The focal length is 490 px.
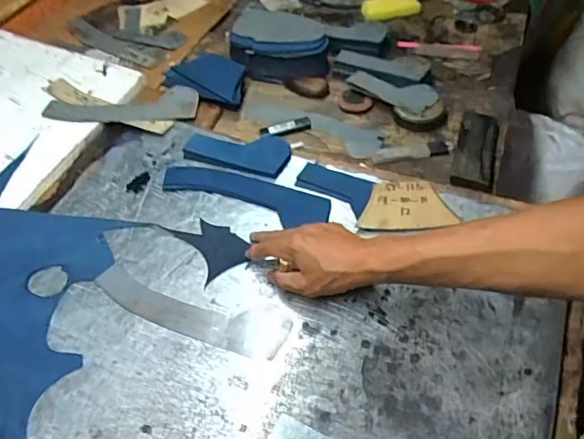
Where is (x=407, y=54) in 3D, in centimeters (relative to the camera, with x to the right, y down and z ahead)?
(20.9, -29.8, 89.7)

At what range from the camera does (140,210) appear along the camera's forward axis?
652 millimetres

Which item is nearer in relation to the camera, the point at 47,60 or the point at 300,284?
the point at 300,284

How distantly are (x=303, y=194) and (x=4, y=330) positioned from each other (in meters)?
0.382

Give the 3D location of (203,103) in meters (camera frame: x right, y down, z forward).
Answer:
(-0.138, -0.181, 0.770)

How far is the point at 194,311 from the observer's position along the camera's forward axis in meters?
0.555

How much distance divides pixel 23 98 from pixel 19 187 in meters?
0.182

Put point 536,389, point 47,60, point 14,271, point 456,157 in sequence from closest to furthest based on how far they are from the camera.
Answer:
point 536,389 → point 14,271 → point 456,157 → point 47,60

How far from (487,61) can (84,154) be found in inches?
28.02

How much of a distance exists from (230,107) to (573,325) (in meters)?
0.552

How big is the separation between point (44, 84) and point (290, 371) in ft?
1.976

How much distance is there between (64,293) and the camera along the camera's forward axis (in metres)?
0.572

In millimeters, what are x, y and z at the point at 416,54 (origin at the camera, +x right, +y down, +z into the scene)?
(228, -301, 902)

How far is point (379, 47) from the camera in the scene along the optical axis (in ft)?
2.935

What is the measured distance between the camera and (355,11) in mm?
982

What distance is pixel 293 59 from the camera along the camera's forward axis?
0.797m

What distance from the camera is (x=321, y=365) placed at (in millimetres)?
511

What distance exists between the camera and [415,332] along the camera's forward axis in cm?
52.8

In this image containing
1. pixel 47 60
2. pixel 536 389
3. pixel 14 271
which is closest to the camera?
pixel 536 389

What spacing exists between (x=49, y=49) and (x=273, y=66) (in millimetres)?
383

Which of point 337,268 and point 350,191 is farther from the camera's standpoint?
point 350,191

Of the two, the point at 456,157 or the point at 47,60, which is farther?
the point at 47,60

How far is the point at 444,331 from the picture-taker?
1.725ft
